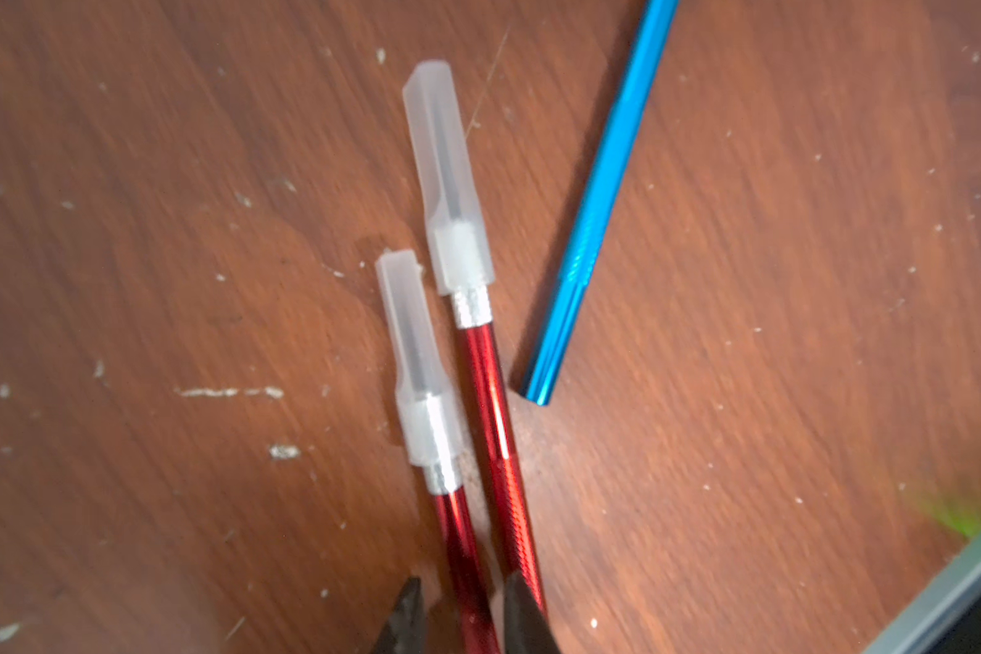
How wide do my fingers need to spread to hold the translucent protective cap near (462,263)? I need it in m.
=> 0.012
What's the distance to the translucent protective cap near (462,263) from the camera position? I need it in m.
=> 0.090
